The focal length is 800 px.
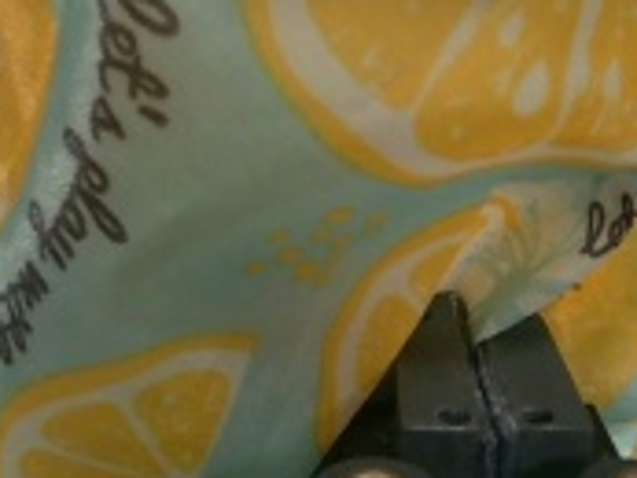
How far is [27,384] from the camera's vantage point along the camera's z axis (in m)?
0.07

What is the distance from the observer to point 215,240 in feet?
0.22

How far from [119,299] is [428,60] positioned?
32 mm

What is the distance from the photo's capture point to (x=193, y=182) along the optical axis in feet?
0.21

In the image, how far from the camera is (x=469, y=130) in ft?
0.23

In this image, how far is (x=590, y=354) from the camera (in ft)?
0.41

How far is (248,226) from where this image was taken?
67 mm

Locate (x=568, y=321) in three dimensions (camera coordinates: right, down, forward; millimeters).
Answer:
(40, 13, 124)

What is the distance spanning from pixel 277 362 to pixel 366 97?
0.03 metres

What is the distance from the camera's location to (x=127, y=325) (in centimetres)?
6.9

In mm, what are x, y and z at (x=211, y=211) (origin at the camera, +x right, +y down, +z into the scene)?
(-8, -2, 65)

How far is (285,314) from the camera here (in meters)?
0.07

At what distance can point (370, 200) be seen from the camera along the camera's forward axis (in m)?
0.07

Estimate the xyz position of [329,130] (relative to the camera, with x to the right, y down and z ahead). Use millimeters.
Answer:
(1, -9, 65)

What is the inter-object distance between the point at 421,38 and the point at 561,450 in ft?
0.13

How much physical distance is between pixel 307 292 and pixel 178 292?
0.01 meters
